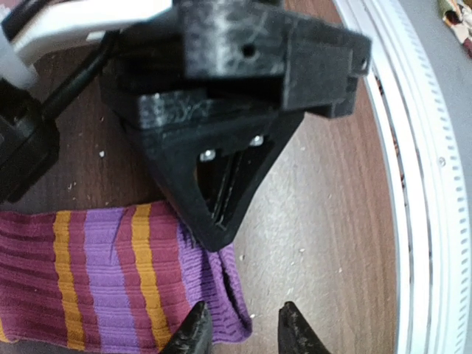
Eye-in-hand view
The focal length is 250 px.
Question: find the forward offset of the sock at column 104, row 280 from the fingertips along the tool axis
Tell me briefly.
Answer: Still 18 mm.

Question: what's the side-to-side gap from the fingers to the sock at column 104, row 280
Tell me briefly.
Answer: Probably 76 mm to the left.

